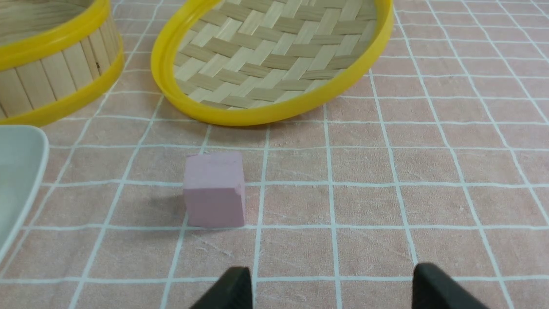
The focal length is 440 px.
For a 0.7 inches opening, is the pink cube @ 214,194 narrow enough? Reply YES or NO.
NO
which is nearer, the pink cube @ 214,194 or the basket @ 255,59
pink cube
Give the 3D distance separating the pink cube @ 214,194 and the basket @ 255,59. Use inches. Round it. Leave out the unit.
8
